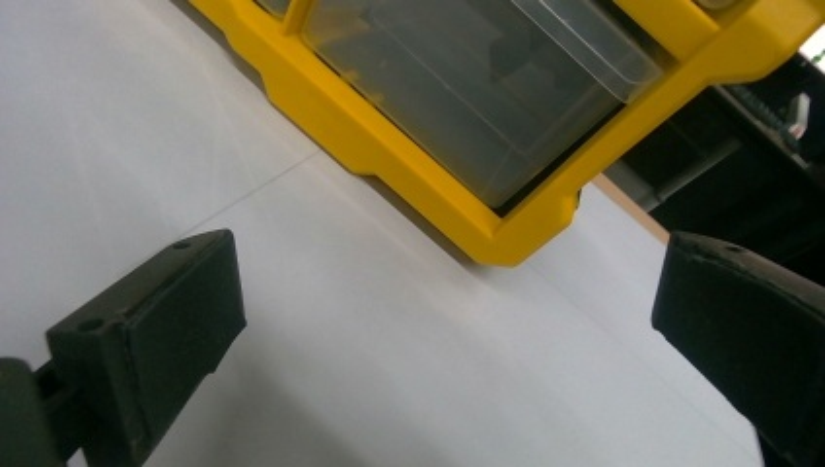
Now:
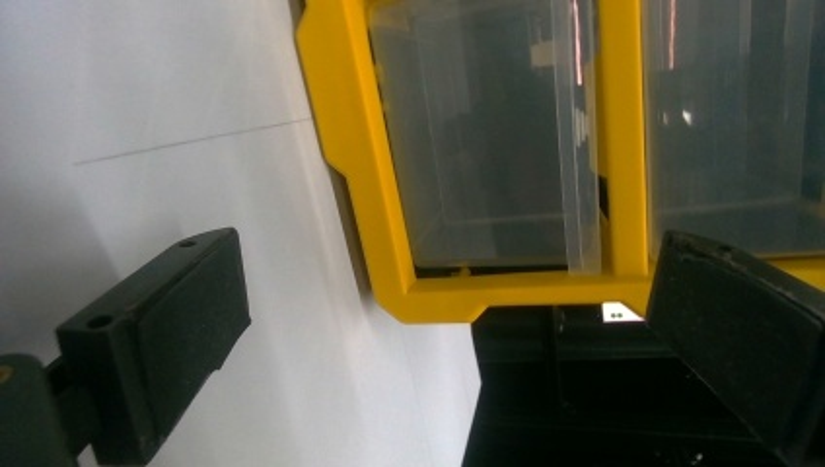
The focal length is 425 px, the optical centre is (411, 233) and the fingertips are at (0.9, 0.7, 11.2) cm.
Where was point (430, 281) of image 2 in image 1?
[513, 210]
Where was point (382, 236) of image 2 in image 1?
[435, 200]
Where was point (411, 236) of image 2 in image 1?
[471, 186]
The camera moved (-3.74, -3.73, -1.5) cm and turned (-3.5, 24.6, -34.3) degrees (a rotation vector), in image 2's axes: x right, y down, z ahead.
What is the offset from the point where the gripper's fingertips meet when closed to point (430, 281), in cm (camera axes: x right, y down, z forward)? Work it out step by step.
Match in image 1: (513, 210)
Lens distortion: small
With the camera's turn undone = (513, 210) rotated by (3.5, -24.6, 34.3) degrees = (341, 193)
Parallax in x = 341 − 430 = -89 px
Pixels from centre = 341 − 411 = -70 px
Depth = (focal length × move right − pixels from centre × move ahead) ÷ parallax = (425 × (-3.74) − (-70) × (-1.5)) ÷ (-89) = (-1589.5 − 105) ÷ (-89) = -1694.5 ÷ (-89) = 19.0 cm
Right of the camera = (x − centre x) × depth ÷ focal length = (430 − 411) × 19.0 ÷ 425 = 0.8 cm
Down from the camera = (y − centre y) × depth ÷ focal length = (281 − 233) × 19.0 ÷ 425 = 2.1 cm
From the fingertips = (right, down, depth) − fingertips = (0.8, 2.1, 19.0) − (0.9, 0.7, 11.2) = (-0.1, 1.4, 7.8) cm
Would closing now pinch that exact spot? no
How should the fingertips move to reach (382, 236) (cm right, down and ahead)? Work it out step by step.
Match in image 1: (435, 200)
Lens distortion: small
With the camera's turn undone = (435, 200) rotated by (3.5, -24.6, 34.3) degrees = (280, 137)
Parallax in x = 280 − 382 = -102 px
Pixels from centre = 280 − 411 = -131 px
Depth = (focal length × move right − pixels from centre × move ahead) ÷ parallax = (425 × (-3.74) − (-131) × (-1.5)) ÷ (-102) = (-1589.5 − 196.5) ÷ (-102) = -1786 ÷ (-102) = 17.5 cm
Right of the camera = (x − centre x) × depth ÷ focal length = (382 − 411) × 17.5 ÷ 425 = -1.2 cm
Down from the camera = (y − centre y) × depth ÷ focal length = (236 − 233) × 17.5 ÷ 425 = 0.1 cm
From the fingertips = (right, down, depth) − fingertips = (-1.2, 0.1, 17.5) − (0.9, 0.7, 11.2) = (-2.1, -0.6, 6.3) cm
Would closing now pinch that exact spot? no
